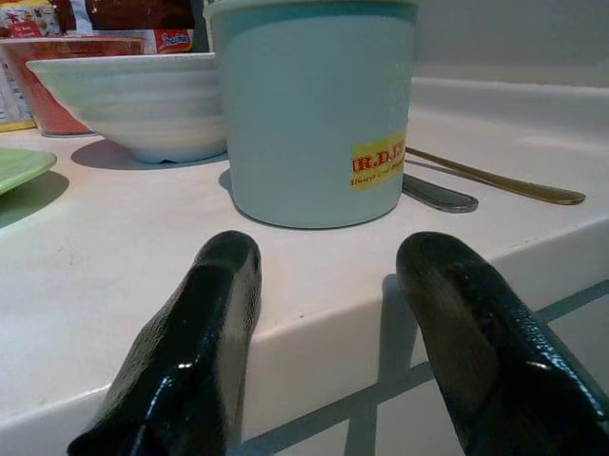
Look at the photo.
Distance of the spot at pixel x=496, y=275 from the lens? (in centimeters) Number only.
7.6

What's the distance to the spot at pixel x=230, y=105 from the camera position? (in centimeters) Number only.
15.4

What is the true 3D distance from the spot at pixel x=371, y=172 to the spot at pixel x=331, y=170? (in centimeters) Number only.
1.7

